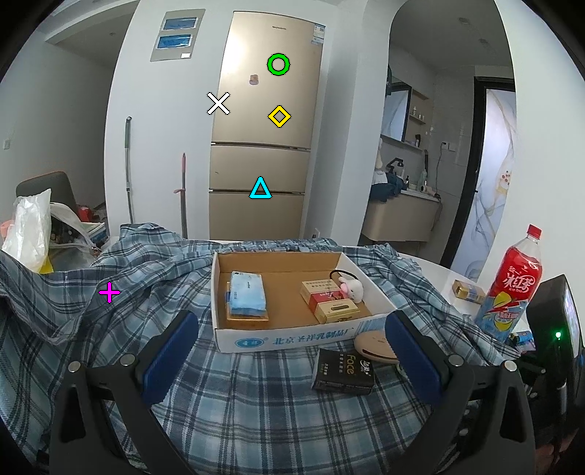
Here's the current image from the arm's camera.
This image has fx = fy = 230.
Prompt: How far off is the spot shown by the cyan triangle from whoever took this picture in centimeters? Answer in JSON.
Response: {"value_cm": 114.9}

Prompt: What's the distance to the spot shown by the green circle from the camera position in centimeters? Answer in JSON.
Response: {"value_cm": 87.1}

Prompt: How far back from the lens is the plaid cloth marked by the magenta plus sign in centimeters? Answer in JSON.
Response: {"value_cm": 23.6}

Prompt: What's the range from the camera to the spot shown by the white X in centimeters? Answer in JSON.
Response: {"value_cm": 89.7}

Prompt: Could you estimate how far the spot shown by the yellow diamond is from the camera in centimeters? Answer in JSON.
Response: {"value_cm": 100.8}

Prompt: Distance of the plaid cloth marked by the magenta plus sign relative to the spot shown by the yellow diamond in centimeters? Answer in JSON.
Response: {"value_cm": 107.9}

